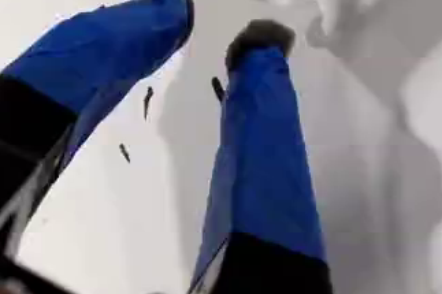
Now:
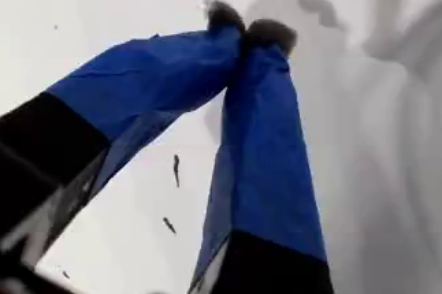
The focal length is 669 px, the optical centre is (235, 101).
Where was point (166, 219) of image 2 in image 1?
[122, 146]
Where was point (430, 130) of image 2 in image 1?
[427, 146]
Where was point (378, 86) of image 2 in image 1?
[387, 90]
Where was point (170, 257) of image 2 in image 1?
[117, 186]
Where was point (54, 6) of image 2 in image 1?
out of view
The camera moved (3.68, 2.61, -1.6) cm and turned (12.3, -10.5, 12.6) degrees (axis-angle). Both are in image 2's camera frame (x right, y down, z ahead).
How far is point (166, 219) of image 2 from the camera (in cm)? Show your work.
Match in image 1: (122, 146)
Lens distortion: small
Without the rotation = (122, 146) rotated by (-12.3, 10.5, -12.6) degrees = (272, 303)
Disparity in x = 272 - 166 = 106 px
Pixels from centre = 272 - 235 = 37 px
Depth = (focal length * move right - pixels from centre * move ahead) / disparity = (669 * 3.68 - 37 * (-1.6)) / 106 = (2461.92 - (-59.2)) / 106 = 2521.12 / 106 = 23.8 cm
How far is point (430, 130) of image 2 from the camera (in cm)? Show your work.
Match in image 1: (427, 146)
Lens distortion: small
Without the rotation = (427, 146) rotated by (-12.3, 10.5, -12.6) degrees = (600, 240)
Disparity in x = 600 - 430 = 170 px
Pixels from centre = 600 - 235 = 365 px
Depth = (focal length * move right - pixels from centre * move ahead) / disparity = (669 * 3.68 - 365 * (-1.6)) / 170 = (2461.92 - (-584)) / 170 = 3045.92 / 170 = 17.9 cm
